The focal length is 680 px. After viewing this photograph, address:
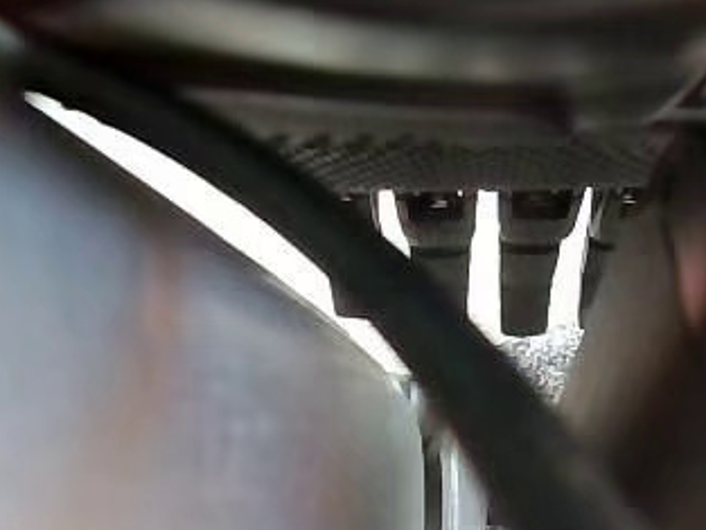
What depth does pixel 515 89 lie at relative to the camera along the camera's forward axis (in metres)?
0.065

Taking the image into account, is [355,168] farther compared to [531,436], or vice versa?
[355,168]

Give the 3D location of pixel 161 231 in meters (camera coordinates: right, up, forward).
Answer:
(-0.017, 0.003, 0.070)

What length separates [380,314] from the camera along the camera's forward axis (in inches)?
2.42

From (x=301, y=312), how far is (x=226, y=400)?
1.5 cm

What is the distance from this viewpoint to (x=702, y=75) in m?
0.059

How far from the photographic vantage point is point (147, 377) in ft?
0.218

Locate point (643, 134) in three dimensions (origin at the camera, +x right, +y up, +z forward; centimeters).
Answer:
(2.9, 1.3, 6.7)

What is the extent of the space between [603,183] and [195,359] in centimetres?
4.7

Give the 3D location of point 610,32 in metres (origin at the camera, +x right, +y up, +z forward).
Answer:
(0.022, 0.020, 0.058)

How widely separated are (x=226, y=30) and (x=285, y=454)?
0.138 feet

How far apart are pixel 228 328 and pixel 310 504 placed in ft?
0.072

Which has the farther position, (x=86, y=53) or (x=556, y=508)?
(x=86, y=53)

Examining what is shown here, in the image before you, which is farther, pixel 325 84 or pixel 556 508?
pixel 325 84

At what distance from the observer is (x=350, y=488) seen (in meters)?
0.081

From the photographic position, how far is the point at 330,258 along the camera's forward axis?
0.065 metres

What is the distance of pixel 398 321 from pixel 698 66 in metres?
0.035

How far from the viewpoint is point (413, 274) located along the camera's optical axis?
0.062m

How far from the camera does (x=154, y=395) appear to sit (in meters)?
0.067

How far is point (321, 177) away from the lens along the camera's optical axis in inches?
3.22
